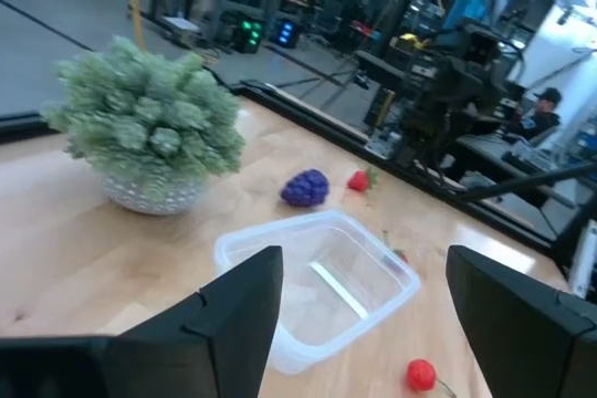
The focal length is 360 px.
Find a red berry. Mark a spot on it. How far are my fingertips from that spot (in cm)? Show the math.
Where the fingertips would meet: pixel (368, 264), depth ≈ 11.0 cm
Red berry: pixel (419, 370), depth ≈ 29.3 cm
Forward = object depth - fingertip depth = 29.3 - 11.0 = 18.3 cm
Right of the fingertips ≈ 5.9 cm
Down from the fingertips ≈ 12.0 cm
Straight-line distance = √(forward² + right² + down²) = √(18.3² + 5.9² + 12.0²) = 22.7 cm
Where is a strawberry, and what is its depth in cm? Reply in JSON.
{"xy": [363, 180], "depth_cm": 59.4}
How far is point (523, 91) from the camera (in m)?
0.538
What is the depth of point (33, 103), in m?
1.915
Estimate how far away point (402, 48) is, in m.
1.149
